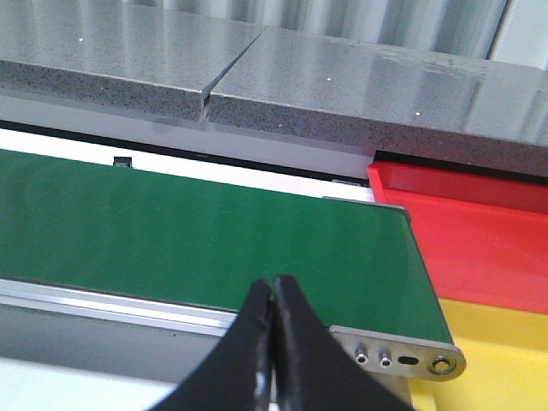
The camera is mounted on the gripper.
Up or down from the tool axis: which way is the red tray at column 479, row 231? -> down
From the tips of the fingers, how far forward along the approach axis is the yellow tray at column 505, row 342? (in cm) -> 17.9
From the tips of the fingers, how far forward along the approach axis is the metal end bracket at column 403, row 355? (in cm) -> 9.9
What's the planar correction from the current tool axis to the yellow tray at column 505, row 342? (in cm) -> 18.2 to the right and 15.8 down
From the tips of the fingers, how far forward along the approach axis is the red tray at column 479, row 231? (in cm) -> 35.0
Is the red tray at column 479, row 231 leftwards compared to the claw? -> No.
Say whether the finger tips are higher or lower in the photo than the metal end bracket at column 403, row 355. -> Higher.
